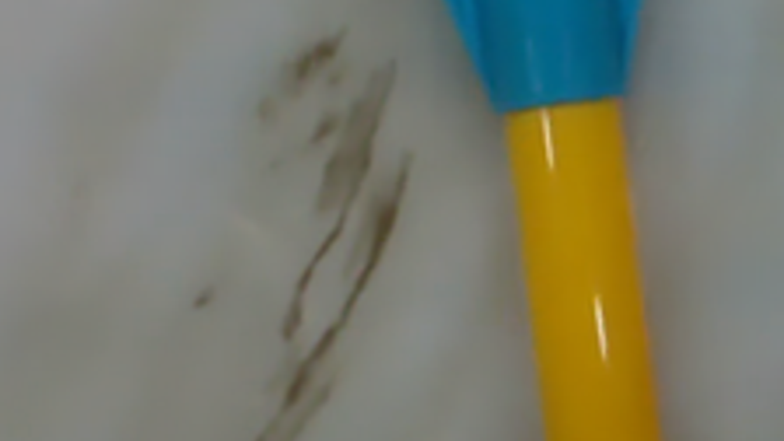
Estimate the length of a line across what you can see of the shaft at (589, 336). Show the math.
Physical size ~ 1.7 cm
Edges: (534, 344), (645, 330)
Apparent size = sqrt((645 - 534)**2 + (344 - 330)**2) = 112 px
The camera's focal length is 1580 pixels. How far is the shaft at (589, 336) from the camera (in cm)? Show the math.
Distance from the camera = focal length * physical size / apparent size = 1580 * 1.7 / 112 = 24.0 cm
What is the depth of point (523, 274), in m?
0.264
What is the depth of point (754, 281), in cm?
26.4
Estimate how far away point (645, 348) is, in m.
0.250
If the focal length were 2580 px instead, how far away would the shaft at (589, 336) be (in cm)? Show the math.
Distance from the camera = focal length * physical size / apparent size = 2580 * 1.7 / 112 = 39.2 cm
